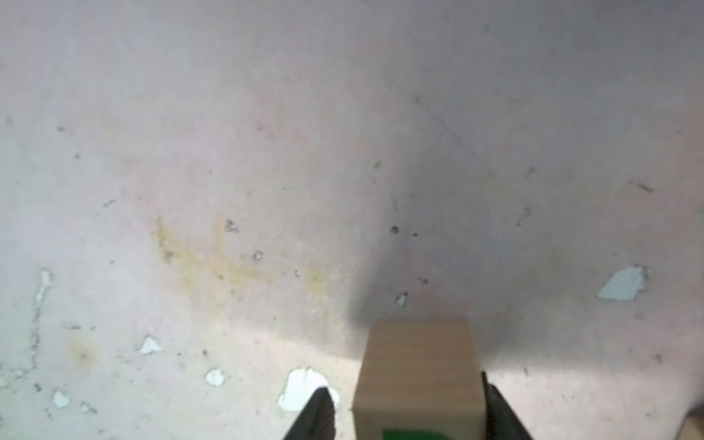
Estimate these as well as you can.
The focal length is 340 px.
depth order point x=42, y=149 vs point x=335, y=111 - farther = point x=42, y=149
point-to-point distance point x=335, y=111–point x=177, y=305 (m) = 0.08
depth at point x=174, y=116 (m) = 0.10
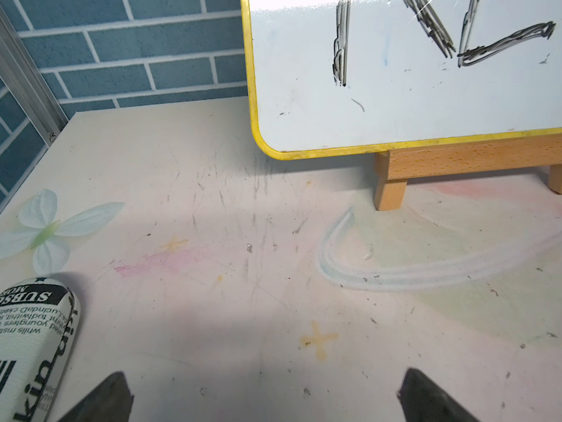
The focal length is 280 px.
depth order point x=519, y=84 vs point x=143, y=378 - farther = point x=519, y=84
point-to-point distance point x=195, y=304–point x=143, y=378 (m) = 0.05
depth at point x=285, y=240 (m) = 0.23
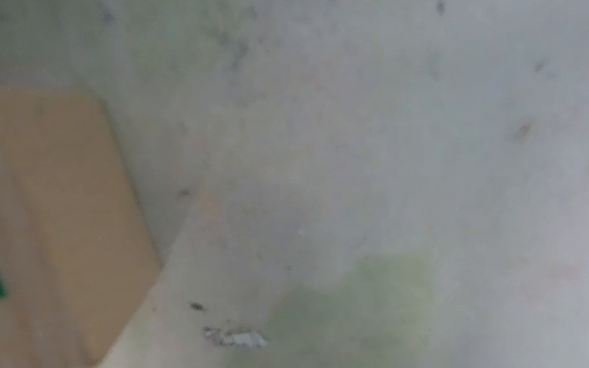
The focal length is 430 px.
point-to-point distance point x=158, y=221–point x=409, y=351 (m) = 0.05
depth at point x=553, y=350 (m) = 0.08
